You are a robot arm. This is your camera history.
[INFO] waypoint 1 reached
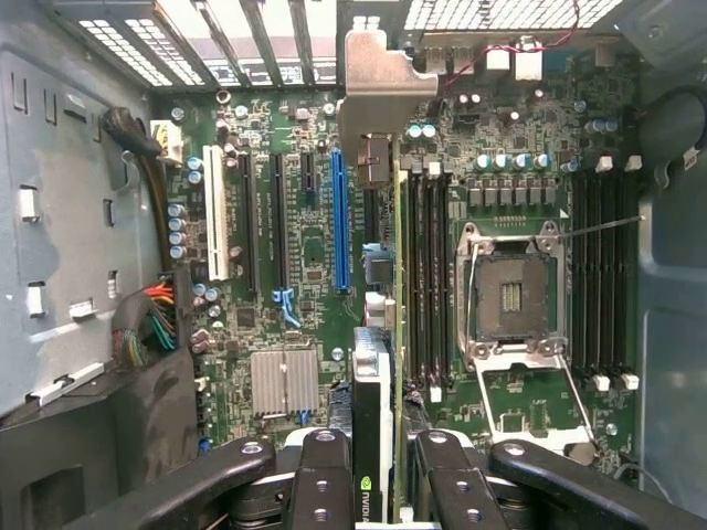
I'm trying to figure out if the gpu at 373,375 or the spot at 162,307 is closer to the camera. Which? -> gpu at 373,375
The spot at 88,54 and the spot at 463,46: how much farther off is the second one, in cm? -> 5.7
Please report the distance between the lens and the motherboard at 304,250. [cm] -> 29.4
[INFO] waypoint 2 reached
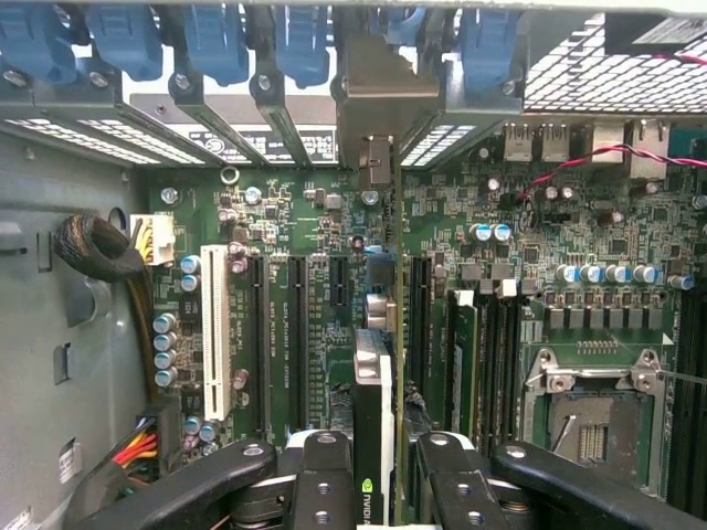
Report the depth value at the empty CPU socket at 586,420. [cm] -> 22.9
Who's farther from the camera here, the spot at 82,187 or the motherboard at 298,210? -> motherboard at 298,210
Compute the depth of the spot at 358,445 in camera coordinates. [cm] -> 12.8
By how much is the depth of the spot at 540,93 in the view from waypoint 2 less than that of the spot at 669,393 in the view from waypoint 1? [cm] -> 11.9
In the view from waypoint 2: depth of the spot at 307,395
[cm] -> 22.5
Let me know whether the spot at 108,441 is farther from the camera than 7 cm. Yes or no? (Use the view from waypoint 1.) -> Yes
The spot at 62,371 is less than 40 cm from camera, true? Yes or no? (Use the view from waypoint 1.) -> Yes
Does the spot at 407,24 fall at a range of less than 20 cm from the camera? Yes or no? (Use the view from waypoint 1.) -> No
